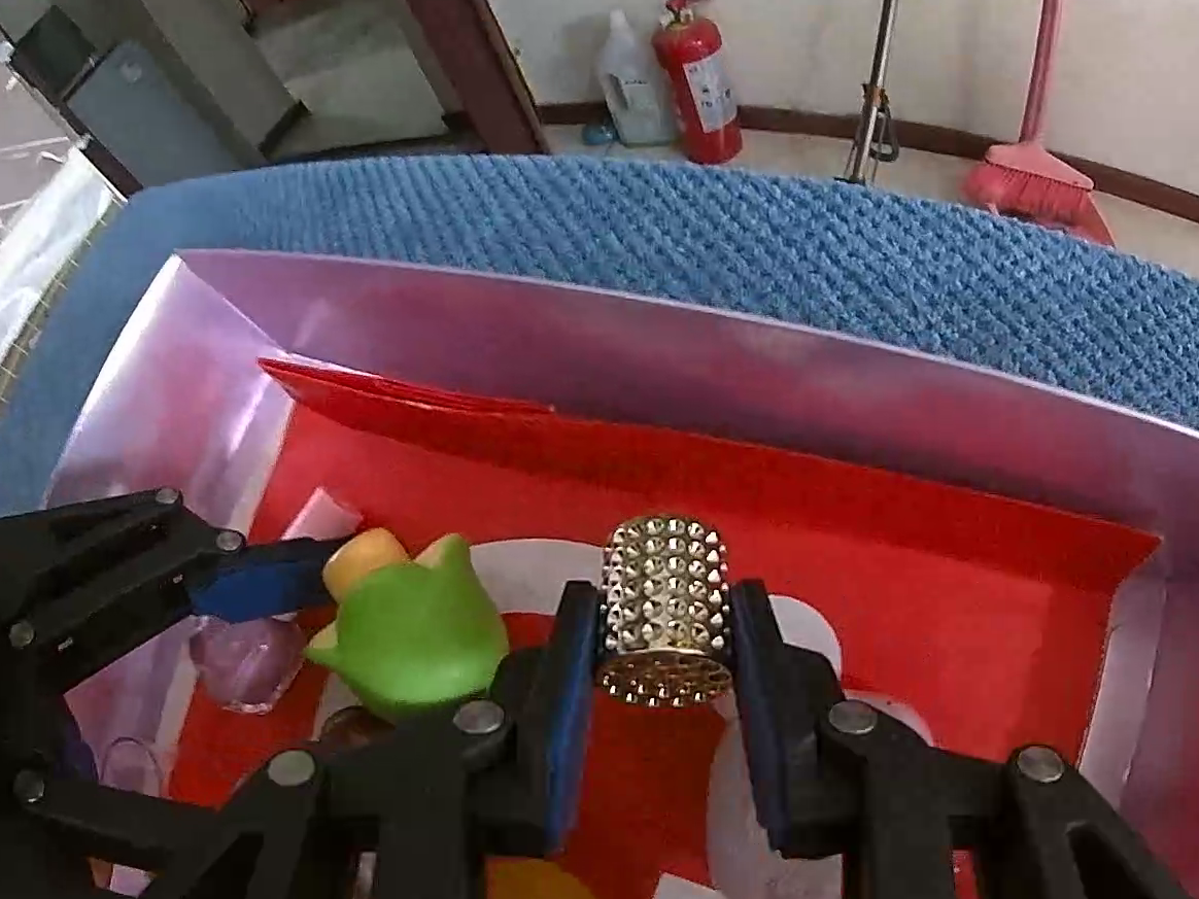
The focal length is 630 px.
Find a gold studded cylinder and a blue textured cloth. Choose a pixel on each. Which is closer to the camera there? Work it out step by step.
Gold studded cylinder: pixel (661, 563), depth: about 11.4 cm
Blue textured cloth: pixel (925, 275), depth: about 17.4 cm
Comparison: 11.4 < 17.4
Closer to the camera: gold studded cylinder
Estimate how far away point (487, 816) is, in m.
0.064
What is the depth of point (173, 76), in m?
1.380
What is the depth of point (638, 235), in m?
0.204
